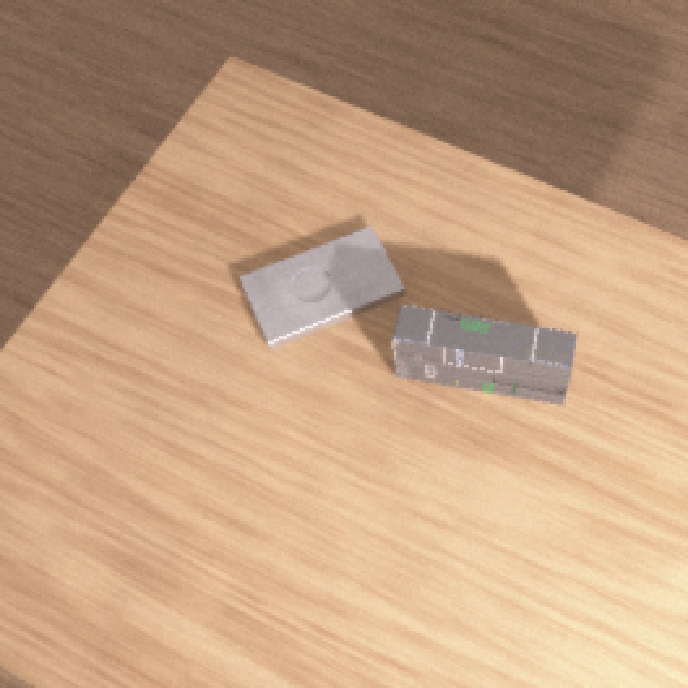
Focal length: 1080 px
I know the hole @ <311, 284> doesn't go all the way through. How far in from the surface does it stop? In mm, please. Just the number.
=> 4
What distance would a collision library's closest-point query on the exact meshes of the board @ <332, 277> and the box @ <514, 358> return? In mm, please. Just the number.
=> 41
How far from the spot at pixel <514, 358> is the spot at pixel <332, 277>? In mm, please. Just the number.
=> 192
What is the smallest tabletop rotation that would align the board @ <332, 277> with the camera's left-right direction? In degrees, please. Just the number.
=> 22
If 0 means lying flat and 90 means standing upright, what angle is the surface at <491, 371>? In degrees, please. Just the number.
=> 90
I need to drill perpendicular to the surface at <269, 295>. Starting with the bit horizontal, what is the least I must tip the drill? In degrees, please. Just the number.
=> 90
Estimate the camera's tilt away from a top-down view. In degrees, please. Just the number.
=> 28
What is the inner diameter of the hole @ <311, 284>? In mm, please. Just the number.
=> 36
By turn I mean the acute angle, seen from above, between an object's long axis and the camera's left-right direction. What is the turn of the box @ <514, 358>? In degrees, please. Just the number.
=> 13
